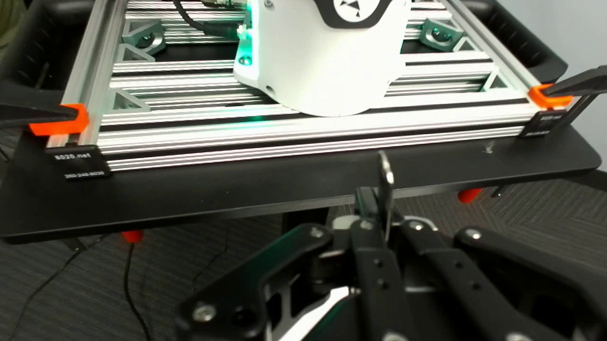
Query: Where along the depth axis is pixel x=381, y=204, counting from the camera (millimeters)?
Result: about 145 millimeters
Query: Guess how far pixel x=433, y=128 is from the lens. (Unit: millimeters)
Result: about 357 millimeters
Query: Pixel x=60, y=195 or pixel x=526, y=159, which one's closer?
Result: pixel x=60, y=195
Query: What's the z-distance of pixel x=336, y=172 from the camera (millimeters)?
Result: about 343 millimeters
